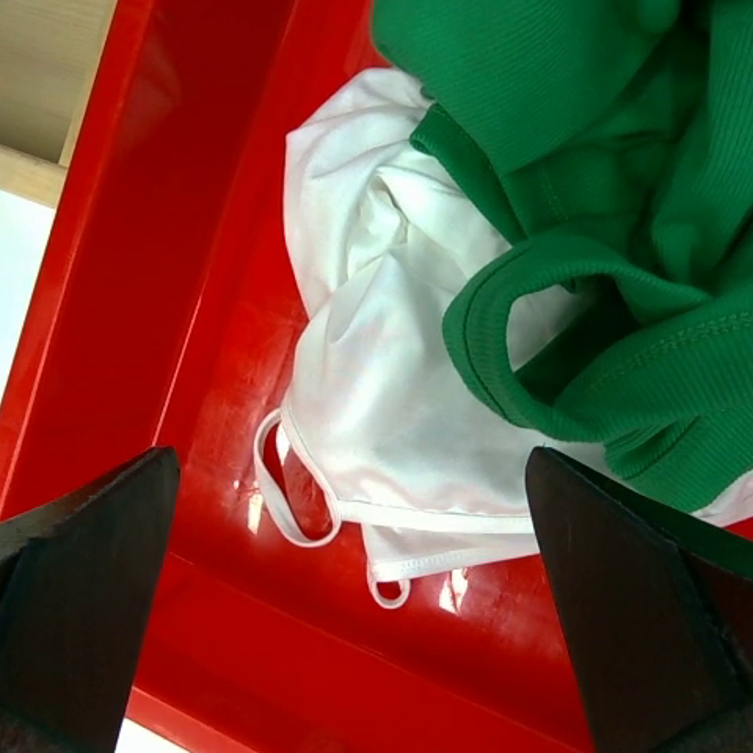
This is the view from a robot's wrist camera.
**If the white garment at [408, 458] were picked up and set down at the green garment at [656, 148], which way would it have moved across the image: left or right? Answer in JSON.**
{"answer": "right"}

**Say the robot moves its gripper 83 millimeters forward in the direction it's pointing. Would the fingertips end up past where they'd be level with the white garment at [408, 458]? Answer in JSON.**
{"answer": true}

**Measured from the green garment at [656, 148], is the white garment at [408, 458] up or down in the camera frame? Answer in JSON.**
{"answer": "down"}

